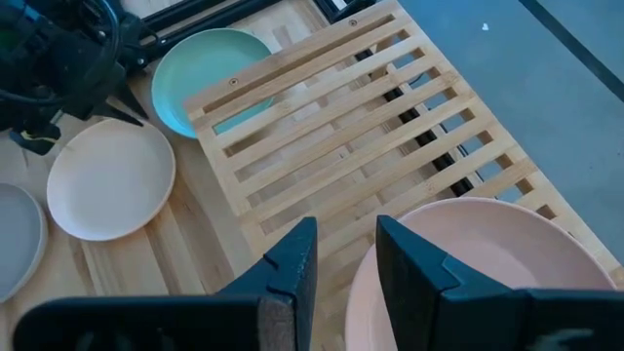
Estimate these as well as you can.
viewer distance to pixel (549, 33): 149.5 centimetres
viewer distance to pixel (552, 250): 23.4 centimetres
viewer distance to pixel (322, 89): 31.0 centimetres
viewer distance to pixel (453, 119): 29.9 centimetres
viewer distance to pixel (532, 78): 142.2 centimetres
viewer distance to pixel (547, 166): 129.3 centimetres
